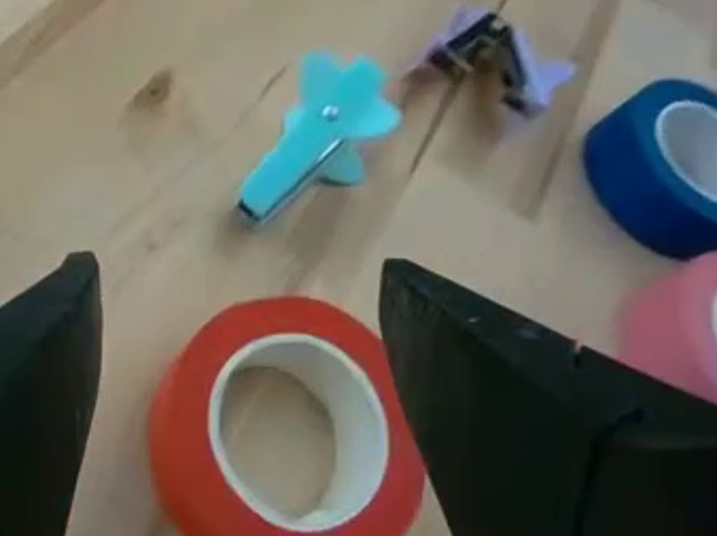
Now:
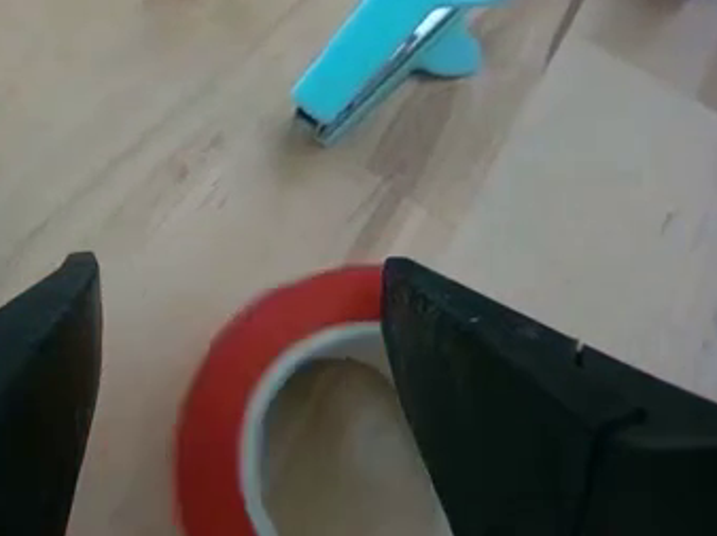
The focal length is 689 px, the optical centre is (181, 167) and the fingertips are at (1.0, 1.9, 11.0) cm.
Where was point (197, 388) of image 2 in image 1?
[166, 393]
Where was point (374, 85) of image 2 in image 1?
[292, 188]
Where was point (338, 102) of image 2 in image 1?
[268, 199]
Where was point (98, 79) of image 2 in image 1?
[90, 172]
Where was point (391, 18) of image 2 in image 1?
[306, 143]
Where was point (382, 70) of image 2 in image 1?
[299, 178]
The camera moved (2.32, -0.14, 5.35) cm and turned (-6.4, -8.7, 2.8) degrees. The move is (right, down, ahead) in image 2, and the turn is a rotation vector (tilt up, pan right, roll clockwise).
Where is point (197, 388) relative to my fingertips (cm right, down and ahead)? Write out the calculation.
In image 1: (166, 393)
Lens distortion: small
Corrected for the turn = (166, 393) rotated by (6.4, 8.7, -2.8) degrees = (279, 310)
Shift in x = 279 − 197 = 82 px
Pixels from centre = 279 − 181 = 98 px
Depth = (focal length × move right − pixels from centre × move ahead) ÷ shift = (689 × 2.32 − 98 × 5.35) ÷ 82 = (1598.48 − 524.3) ÷ 82 = 1074.18 ÷ 82 = 13.1 cm
Right of the camera = (x − centre x) × depth ÷ focal length = (197 − 181) × 13.1 ÷ 689 = 0.3 cm
Down from the camera = (y − centre y) × depth ÷ focal length = (388 − 167) × 13.1 ÷ 689 = 4.2 cm
From the fingertips = (right, down, depth) − fingertips = (0.3, 4.2, 13.1) − (1.0, 1.9, 11.0) = (-0.7, 2.3, 2.1) cm
Is that point where the fingertips would close? no
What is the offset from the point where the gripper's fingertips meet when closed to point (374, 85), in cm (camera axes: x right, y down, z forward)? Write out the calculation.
In image 1: (292, 188)
Lens distortion: small
Corrected for the turn = (292, 188) rotated by (6.4, 8.7, -2.8) degrees = (403, 102)
Shift in x = 403 − 374 = 29 px
Pixels from centre = 403 − 181 = 222 px
Depth = (focal length × move right − pixels from centre × move ahead) ÷ shift = (689 × 2.32 − 222 × 5.35) ÷ 29 = (1598.48 − 1187.7) ÷ 29 = 410.78 ÷ 29 = 14.2 cm
Right of the camera = (x − centre x) × depth ÷ focal length = (374 − 181) × 14.2 ÷ 689 = 4.0 cm
Down from the camera = (y − centre y) × depth ÷ focal length = (85 − 167) × 14.2 ÷ 689 = -1.7 cm
From the fingertips = (right, down, depth) − fingertips = (4.0, -1.7, 14.2) − (1.0, 1.9, 11.0) = (3.0, -3.6, 3.2) cm
Is that point where the fingertips would close? no
